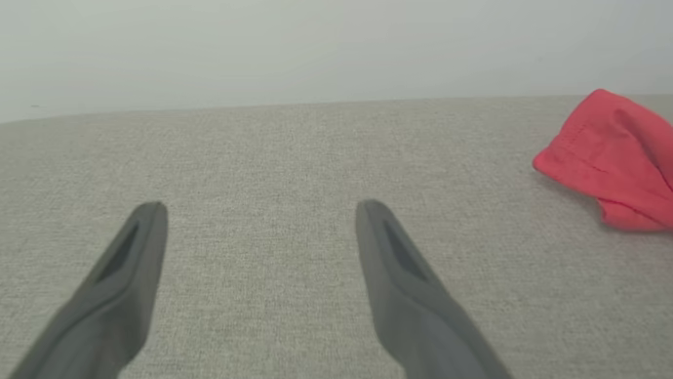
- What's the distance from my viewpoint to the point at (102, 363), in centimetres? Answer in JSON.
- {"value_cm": 7.0}
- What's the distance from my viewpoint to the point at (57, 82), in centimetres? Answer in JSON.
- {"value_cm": 61.7}
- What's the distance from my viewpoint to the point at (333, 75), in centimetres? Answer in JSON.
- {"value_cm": 63.2}
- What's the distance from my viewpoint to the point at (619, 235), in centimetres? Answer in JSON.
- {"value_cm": 27.3}
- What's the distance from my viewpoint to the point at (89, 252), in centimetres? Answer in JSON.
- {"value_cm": 26.3}
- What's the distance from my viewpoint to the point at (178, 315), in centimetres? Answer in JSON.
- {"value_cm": 22.6}
